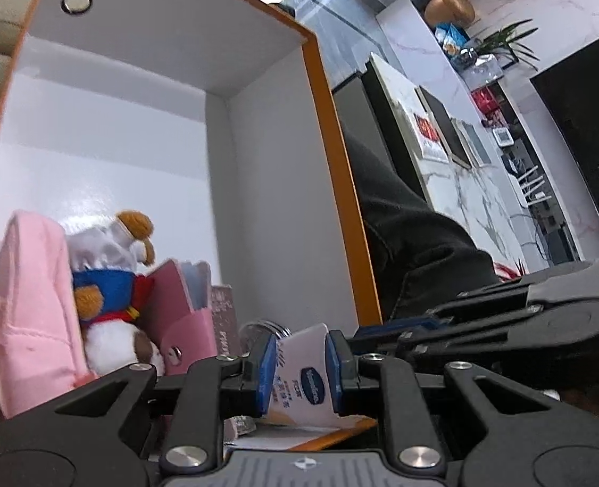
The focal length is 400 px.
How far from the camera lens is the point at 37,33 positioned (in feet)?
0.713

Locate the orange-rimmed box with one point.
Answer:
(345, 211)

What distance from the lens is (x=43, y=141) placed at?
8.25 inches

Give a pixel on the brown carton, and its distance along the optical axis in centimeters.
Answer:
(225, 318), 21.4 centimeters

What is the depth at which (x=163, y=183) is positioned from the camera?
26.8cm

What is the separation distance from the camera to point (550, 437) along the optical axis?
58 mm

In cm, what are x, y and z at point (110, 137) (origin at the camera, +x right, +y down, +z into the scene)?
(-13.0, -7.3, 24.8)

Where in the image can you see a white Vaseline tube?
[303,384]

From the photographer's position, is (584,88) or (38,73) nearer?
(38,73)

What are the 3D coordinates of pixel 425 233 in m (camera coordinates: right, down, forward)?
(0.105, -0.009, 0.324)

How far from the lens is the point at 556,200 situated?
1657 mm

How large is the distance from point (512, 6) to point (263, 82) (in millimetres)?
2421

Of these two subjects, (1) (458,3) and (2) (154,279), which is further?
(1) (458,3)

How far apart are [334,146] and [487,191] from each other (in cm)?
80.0

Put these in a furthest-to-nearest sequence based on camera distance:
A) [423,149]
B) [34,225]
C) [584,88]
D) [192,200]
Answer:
[584,88]
[423,149]
[192,200]
[34,225]

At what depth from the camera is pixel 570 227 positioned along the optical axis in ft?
5.290

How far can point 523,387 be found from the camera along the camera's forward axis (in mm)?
79

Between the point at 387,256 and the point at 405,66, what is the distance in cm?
218.8

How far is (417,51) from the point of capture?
82.72 inches

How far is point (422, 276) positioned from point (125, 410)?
0.269 metres
